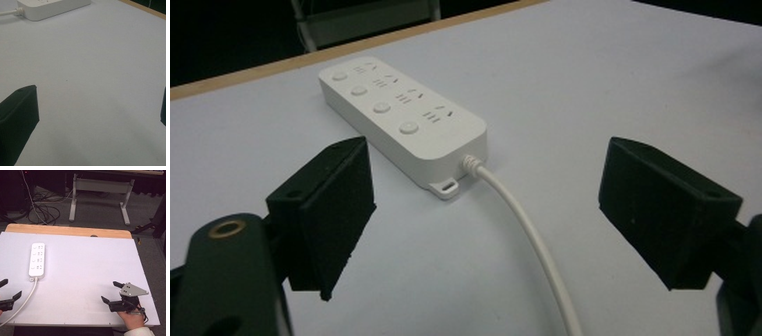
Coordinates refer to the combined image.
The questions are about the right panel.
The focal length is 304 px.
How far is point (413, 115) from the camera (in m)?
0.256
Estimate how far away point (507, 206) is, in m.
0.221
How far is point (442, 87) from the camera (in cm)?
35.5
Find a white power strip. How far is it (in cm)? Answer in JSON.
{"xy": [400, 122], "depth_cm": 24.9}
